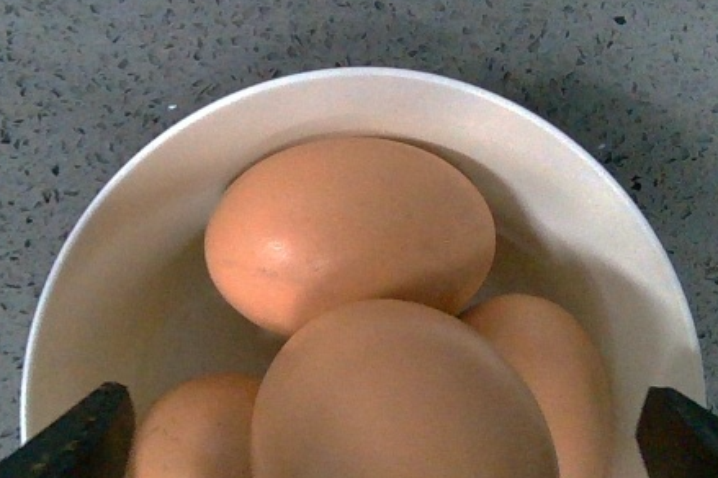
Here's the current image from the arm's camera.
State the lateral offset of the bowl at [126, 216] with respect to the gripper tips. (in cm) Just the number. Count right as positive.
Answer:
-4.2
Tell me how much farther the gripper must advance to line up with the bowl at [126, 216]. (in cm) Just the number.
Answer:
2.7
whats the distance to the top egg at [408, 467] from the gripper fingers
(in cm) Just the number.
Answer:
2.3
